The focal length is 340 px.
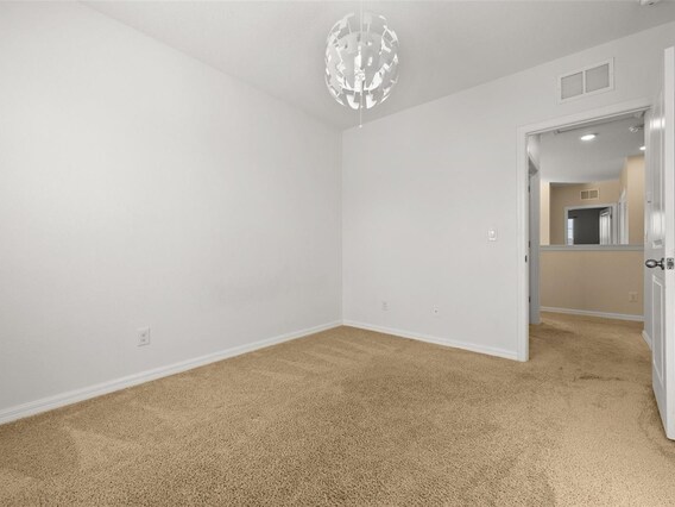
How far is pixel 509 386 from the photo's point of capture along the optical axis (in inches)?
98.0

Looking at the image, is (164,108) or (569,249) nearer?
(164,108)

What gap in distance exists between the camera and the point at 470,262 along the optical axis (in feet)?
11.3

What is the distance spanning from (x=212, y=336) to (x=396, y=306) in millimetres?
2071

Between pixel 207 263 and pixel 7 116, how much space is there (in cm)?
158

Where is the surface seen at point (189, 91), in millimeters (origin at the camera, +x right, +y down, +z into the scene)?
(-1262, -1382, 2860)

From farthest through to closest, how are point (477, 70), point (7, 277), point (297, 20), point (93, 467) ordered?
point (477, 70) > point (297, 20) > point (7, 277) > point (93, 467)

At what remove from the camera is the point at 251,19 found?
7.87 feet

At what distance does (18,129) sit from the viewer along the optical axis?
2007 mm

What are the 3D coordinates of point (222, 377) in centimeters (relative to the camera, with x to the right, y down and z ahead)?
(-91, 98, 266)

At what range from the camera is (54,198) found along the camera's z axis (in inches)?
84.2

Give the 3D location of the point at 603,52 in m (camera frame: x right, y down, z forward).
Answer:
(2.12, -1.59, 2.71)

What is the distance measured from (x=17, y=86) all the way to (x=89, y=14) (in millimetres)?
719

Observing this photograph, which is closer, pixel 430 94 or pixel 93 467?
pixel 93 467

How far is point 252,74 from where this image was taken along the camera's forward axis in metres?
3.15

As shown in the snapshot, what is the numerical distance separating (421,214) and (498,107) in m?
1.26

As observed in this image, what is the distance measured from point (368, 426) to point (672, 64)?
8.09 feet

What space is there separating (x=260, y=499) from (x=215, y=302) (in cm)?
197

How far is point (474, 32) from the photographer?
8.35 feet

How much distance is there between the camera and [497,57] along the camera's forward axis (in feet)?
9.43

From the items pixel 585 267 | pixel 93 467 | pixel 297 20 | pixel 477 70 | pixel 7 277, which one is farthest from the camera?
pixel 585 267

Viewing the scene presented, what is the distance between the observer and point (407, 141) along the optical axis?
3.89m

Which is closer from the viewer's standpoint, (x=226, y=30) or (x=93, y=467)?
(x=93, y=467)
